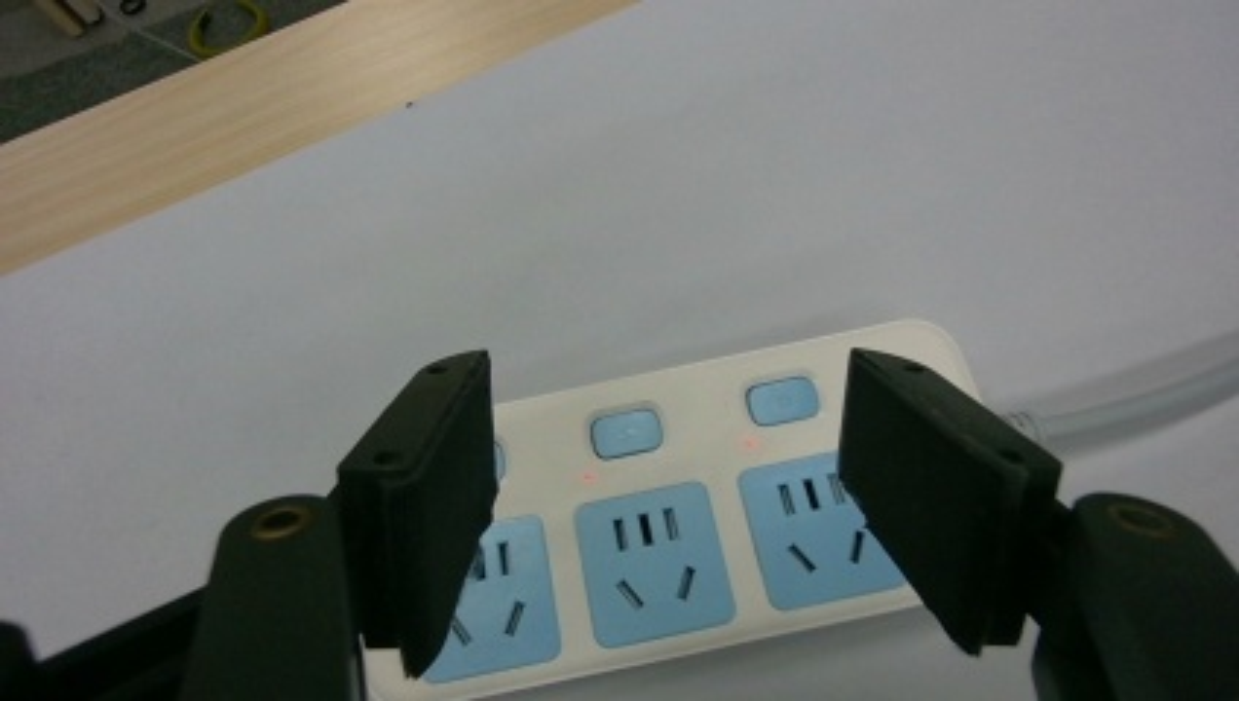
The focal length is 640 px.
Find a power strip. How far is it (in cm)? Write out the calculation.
Location: (676, 544)
Edge pixels: (639, 378), (695, 653)
Apparent span = √((695 - 639)² + (653 - 378)²) = 281 px
Real span ≈ 6.9 cm
Depth = focal length · real span / apparent span = 640 · 6.9 / 281 = 15.7 cm
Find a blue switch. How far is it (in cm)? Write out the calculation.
Location: (784, 401)
Edge pixels: (749, 408), (817, 394)
Apparent span = √((817 - 749)² + (408 - 394)²) = 69 px
Real span ≈ 1.8 cm
Depth = focal length · real span / apparent span = 640 · 1.8 / 69 = 16.7 cm
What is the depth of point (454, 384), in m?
0.090
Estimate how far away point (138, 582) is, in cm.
19.1
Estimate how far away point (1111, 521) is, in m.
0.065
